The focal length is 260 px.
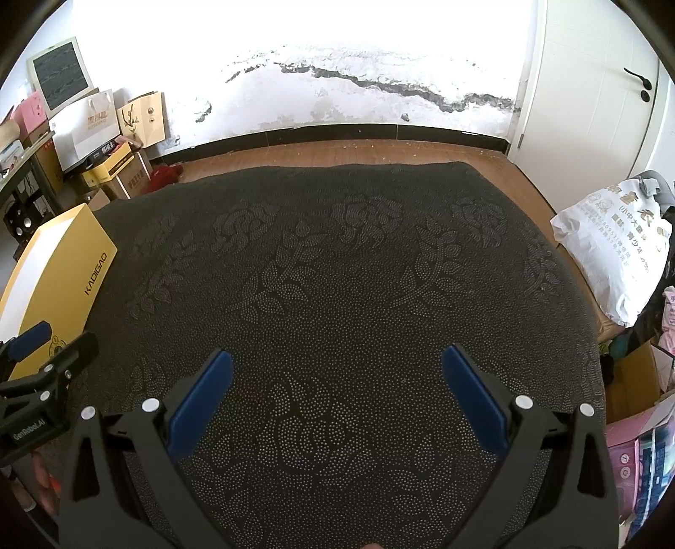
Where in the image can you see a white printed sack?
[612,249]

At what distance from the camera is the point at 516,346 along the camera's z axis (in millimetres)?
211

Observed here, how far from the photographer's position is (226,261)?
28.9cm

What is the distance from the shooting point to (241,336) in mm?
232

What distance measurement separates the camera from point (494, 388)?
0.070 meters

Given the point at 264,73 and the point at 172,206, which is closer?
the point at 172,206

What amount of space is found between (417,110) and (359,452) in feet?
5.415

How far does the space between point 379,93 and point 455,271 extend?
4.607 feet

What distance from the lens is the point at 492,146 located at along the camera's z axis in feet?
4.585

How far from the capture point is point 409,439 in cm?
17.2

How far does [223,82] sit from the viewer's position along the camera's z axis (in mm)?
1067

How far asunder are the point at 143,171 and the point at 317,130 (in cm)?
113.3

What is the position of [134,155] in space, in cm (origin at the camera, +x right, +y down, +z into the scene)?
(-120.9, -71.4, 104.1)

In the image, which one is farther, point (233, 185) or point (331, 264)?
point (233, 185)

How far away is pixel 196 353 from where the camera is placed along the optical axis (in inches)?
8.63

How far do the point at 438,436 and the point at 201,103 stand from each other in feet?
5.854

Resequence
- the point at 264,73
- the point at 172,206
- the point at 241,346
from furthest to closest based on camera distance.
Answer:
the point at 264,73 > the point at 172,206 > the point at 241,346

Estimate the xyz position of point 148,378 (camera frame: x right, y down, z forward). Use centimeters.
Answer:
(-19.8, 10.5, 20.0)
